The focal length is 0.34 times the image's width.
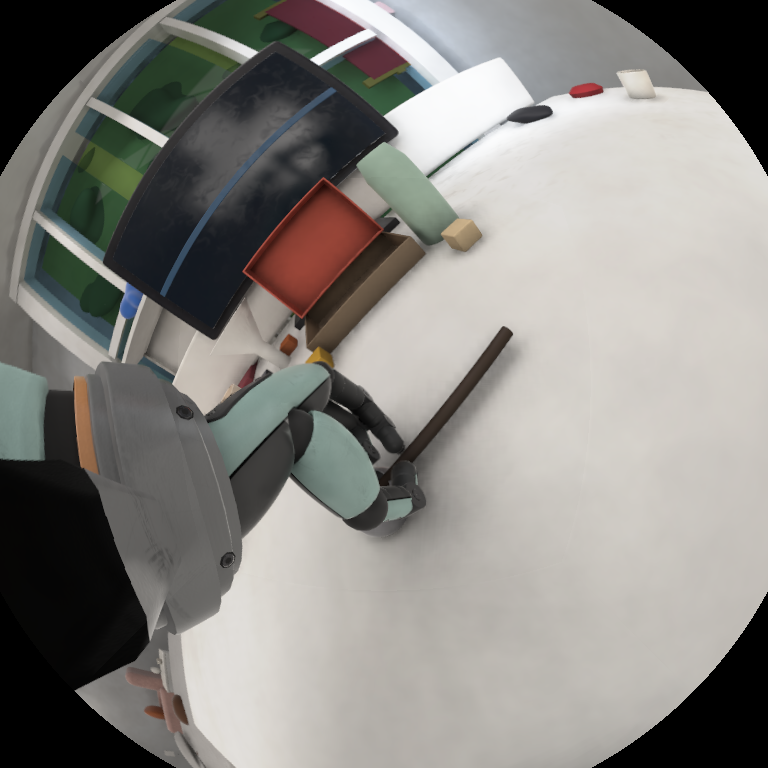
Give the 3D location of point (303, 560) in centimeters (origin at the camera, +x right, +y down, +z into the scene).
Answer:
(-6.5, 14.3, 17.3)

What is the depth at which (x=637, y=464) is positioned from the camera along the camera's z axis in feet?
0.223

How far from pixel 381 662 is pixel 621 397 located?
0.610ft

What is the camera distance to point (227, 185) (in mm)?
331

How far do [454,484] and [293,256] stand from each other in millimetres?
377

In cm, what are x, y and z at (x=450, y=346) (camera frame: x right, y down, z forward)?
(4.7, -2.7, 18.1)

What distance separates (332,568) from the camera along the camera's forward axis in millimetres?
151

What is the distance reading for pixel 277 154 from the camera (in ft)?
1.076

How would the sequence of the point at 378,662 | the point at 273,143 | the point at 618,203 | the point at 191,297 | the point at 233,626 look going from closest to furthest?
1. the point at 378,662
2. the point at 618,203
3. the point at 233,626
4. the point at 273,143
5. the point at 191,297

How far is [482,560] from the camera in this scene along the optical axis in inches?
3.78

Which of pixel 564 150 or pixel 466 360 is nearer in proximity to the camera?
pixel 466 360

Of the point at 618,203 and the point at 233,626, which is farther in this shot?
the point at 233,626

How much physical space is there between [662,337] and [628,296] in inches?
1.31

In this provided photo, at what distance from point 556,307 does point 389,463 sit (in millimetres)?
145

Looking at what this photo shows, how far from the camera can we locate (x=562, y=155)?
0.613 ft

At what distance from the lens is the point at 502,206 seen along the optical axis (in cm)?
22.1

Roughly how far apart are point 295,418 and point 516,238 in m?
0.224

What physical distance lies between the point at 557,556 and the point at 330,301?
16.12 inches

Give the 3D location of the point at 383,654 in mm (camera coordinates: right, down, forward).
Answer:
(0, 151, 91)

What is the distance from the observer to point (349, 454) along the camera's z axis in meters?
0.080

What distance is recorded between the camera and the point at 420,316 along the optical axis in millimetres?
225

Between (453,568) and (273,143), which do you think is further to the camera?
(273,143)

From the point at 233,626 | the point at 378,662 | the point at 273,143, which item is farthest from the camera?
the point at 273,143
